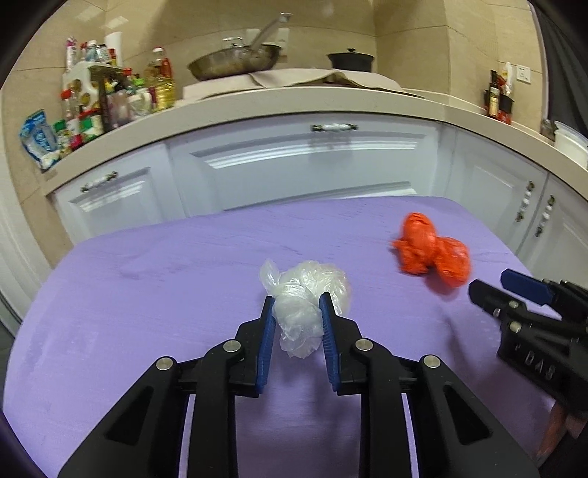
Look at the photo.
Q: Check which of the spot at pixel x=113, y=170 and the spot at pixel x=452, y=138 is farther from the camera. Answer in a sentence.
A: That would be the spot at pixel x=452, y=138.
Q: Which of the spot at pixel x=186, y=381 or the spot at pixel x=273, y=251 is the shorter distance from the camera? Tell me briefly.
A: the spot at pixel x=186, y=381
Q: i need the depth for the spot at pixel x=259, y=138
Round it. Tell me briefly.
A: 46 cm, roughly.
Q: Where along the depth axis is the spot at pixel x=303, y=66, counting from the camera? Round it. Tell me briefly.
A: 80 cm, roughly.
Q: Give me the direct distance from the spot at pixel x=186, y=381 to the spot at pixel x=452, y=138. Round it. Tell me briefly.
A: Estimated: 83 cm.
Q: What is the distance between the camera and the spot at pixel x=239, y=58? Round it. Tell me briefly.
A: Depth: 46 cm.
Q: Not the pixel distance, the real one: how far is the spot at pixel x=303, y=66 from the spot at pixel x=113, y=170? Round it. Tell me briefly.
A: About 90 cm.
